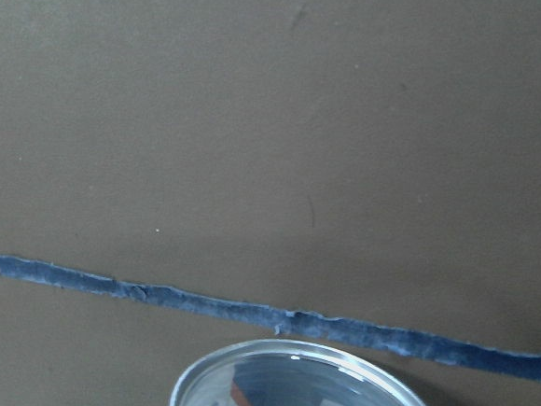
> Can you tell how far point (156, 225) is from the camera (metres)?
Around 0.165 metres
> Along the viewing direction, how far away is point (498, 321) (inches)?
Around 5.7 inches
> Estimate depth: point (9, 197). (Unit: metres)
Around 0.177 metres
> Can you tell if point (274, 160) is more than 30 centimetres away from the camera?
No
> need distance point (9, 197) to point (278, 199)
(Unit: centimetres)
Around 11.2 centimetres
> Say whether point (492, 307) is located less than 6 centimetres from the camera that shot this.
No
